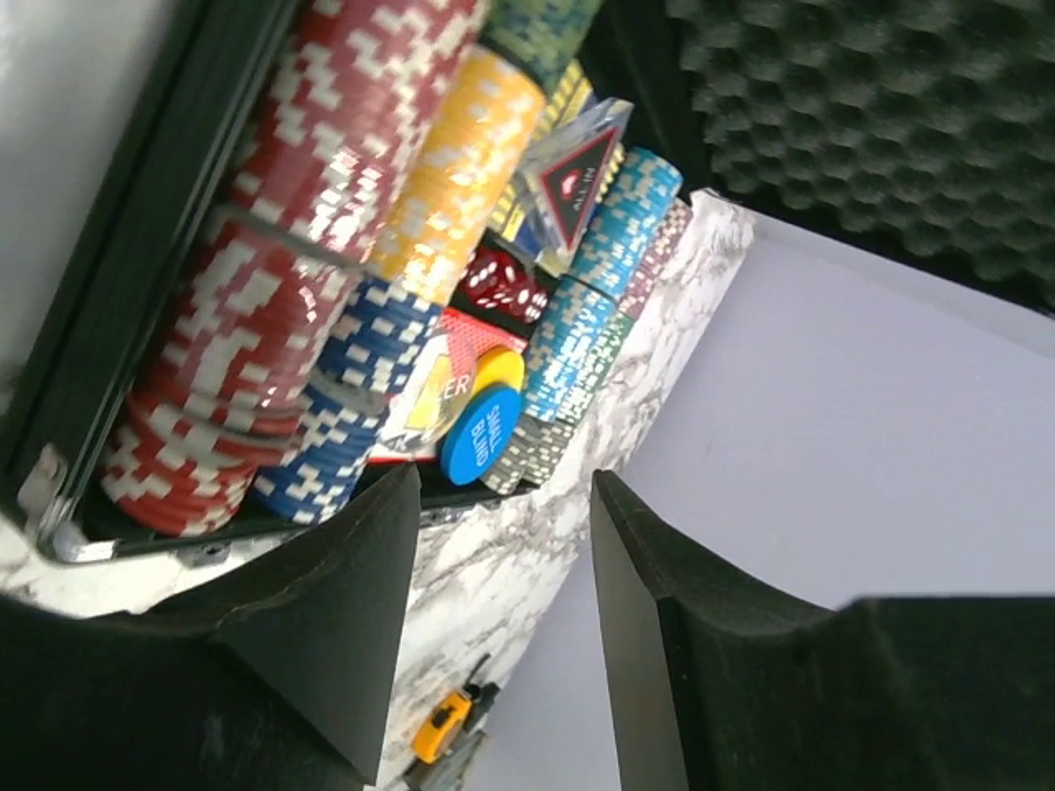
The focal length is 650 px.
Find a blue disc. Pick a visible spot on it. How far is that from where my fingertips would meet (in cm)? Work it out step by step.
Where the fingertips would meet: at (504, 484), depth ≈ 14.9 cm
Blue disc: at (482, 432), depth ≈ 28.6 cm
Forward = object depth − fingertip depth = 28.6 − 14.9 = 13.7 cm
Right of the fingertips ≈ -1.6 cm
Down from the fingertips ≈ -0.6 cm
Total distance = √(forward² + right² + down²) = √(13.7² + (-1.6)² + (-0.6)²) = 13.8 cm
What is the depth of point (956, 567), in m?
0.688
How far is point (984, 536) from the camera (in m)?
0.680
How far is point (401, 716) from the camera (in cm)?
53.0
